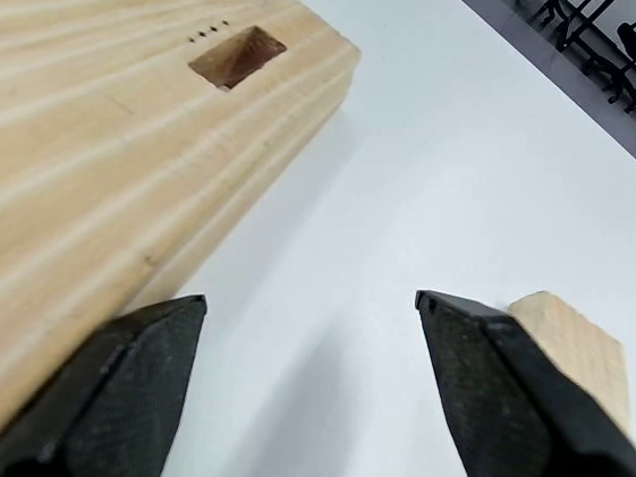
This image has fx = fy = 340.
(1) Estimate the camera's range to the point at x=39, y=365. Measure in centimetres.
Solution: 6.1 centimetres.
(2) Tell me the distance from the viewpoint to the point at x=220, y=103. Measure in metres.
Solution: 0.116 metres.
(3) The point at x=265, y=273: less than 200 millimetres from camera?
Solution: Yes.
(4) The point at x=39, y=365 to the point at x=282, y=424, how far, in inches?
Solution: 2.8 inches.
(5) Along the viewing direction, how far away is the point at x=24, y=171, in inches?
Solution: 2.9 inches.
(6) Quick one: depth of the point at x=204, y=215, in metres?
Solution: 0.098 metres.
